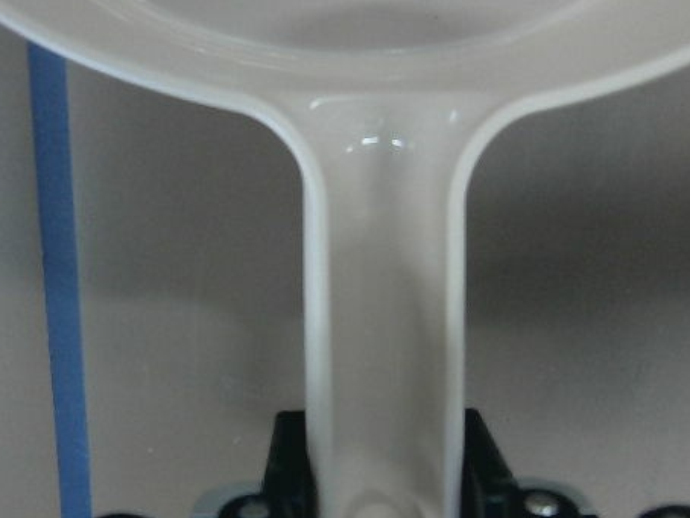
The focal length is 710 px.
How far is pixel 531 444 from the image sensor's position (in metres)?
0.234

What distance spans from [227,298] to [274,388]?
1.29 inches

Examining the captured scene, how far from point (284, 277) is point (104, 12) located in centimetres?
8.7

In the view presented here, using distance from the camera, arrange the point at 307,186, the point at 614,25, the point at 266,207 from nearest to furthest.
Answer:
the point at 307,186
the point at 614,25
the point at 266,207

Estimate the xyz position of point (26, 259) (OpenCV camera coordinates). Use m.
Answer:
(-0.094, 0.000, 0.208)

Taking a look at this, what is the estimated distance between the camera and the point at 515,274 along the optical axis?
0.218 metres

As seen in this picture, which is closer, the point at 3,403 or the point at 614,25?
the point at 614,25

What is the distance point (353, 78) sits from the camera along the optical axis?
181 millimetres

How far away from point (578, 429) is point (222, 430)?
11.6cm

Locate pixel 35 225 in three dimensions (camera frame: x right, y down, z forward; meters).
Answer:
(-0.090, -0.010, 0.205)

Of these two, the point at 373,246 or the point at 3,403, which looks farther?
the point at 3,403

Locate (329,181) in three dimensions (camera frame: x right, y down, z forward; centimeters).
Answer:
(-0.3, -1.6, 14.7)

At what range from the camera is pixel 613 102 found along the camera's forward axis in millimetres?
206

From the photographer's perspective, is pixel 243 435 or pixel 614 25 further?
pixel 243 435

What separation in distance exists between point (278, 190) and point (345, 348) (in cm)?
7.1

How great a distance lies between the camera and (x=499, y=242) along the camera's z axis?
0.215m

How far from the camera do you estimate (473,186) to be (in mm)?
210

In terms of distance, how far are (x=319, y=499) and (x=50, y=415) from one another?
0.120m

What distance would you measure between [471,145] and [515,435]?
122 mm

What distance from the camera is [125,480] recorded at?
22.8 cm

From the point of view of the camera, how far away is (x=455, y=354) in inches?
5.87

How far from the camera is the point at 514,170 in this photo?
0.209 metres

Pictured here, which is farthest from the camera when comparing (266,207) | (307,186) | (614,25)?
(266,207)
